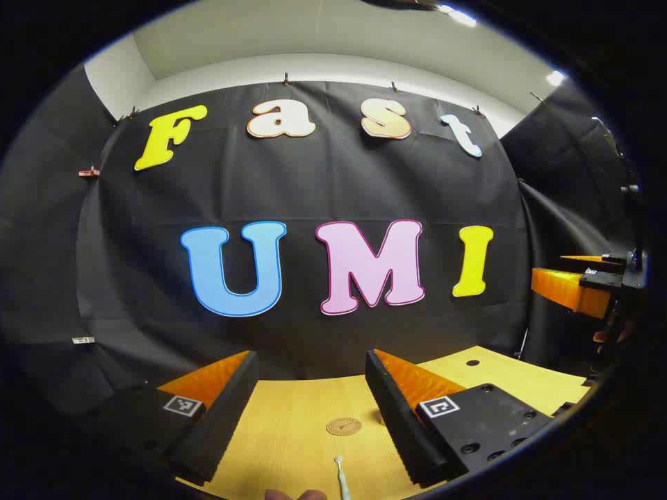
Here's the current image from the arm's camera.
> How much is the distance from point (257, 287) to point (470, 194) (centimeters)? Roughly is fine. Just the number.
88
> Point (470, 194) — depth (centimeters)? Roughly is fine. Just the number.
75
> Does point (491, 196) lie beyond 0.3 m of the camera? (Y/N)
Y
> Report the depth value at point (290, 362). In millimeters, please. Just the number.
690
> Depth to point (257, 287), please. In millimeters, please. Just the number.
638
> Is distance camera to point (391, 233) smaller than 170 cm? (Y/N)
Y
